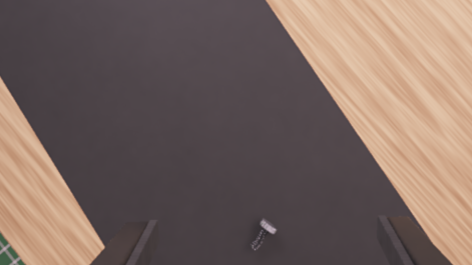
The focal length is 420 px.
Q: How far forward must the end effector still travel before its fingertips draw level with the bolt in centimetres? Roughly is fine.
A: That'd be 18 cm.
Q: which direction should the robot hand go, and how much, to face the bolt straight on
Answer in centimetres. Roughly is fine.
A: 0 cm left and 11 cm down.
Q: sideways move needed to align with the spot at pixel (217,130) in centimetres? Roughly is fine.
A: 4 cm left.
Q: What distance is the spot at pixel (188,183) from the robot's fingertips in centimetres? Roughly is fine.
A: Looks like 23 cm.
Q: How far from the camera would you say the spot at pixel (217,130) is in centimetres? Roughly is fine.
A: I'd estimate 34 cm.
